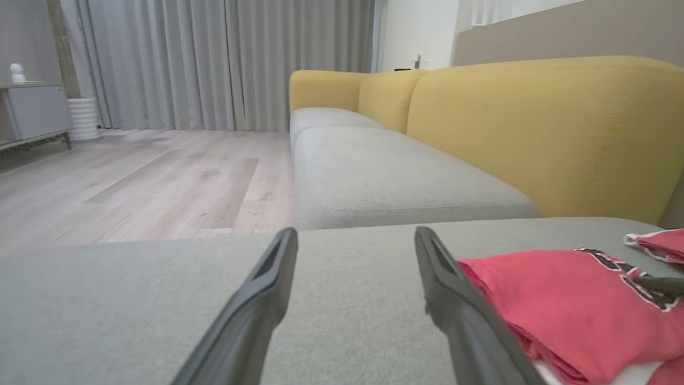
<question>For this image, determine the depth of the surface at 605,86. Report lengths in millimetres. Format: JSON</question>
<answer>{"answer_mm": 605}</answer>
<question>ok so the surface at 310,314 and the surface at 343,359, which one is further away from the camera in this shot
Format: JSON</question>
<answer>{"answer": "surface at 310,314"}</answer>
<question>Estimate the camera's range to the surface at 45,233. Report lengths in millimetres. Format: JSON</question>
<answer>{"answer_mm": 1119}</answer>
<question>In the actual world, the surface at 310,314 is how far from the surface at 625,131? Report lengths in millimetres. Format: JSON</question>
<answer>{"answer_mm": 738}</answer>
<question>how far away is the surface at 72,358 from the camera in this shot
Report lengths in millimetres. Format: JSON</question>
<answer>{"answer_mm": 206}</answer>
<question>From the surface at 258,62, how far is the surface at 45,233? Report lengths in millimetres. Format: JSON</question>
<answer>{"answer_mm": 2661}</answer>
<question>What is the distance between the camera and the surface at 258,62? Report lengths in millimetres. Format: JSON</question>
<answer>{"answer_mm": 3286}</answer>
